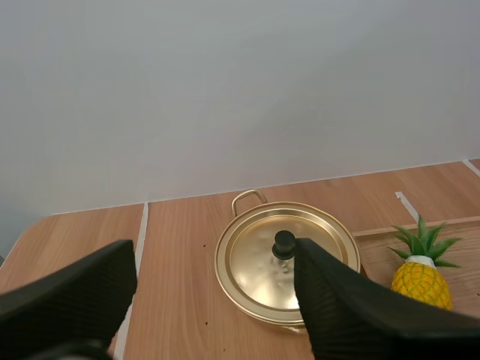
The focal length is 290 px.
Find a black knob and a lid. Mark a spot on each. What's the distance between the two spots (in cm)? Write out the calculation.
Black knob: at (283, 247), depth: about 32.9 cm
Lid: at (256, 250), depth: about 35.6 cm
Offset in the image plane: about 3.2 cm
Depth offset = 35.6 - 32.9 = 2.7 cm
Straight-line distance = sqrt(offset in the image plane^2 + depth offset^2) = sqrt(3.2^2 + 2.7^2) = 4.2 cm
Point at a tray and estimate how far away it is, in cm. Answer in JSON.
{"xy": [380, 262], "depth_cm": 40.2}
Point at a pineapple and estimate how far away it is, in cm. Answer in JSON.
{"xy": [417, 280], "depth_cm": 31.9}
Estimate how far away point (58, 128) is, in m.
0.43
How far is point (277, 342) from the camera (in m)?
0.34
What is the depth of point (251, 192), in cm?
41.5
